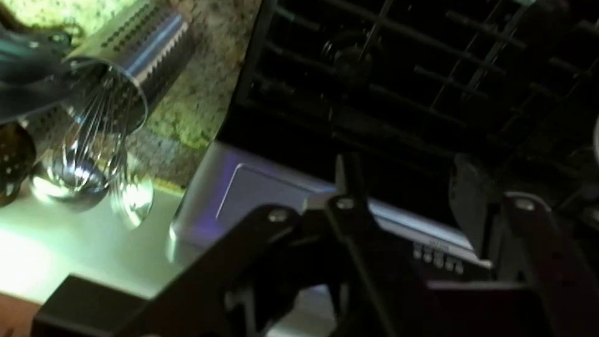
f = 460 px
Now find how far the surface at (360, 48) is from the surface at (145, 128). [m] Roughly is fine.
approximately 0.44 metres
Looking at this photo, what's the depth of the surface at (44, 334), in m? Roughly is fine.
approximately 0.24 metres
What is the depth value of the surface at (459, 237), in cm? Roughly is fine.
approximately 73 centimetres
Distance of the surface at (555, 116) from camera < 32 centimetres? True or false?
false
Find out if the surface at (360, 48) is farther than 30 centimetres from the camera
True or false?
true
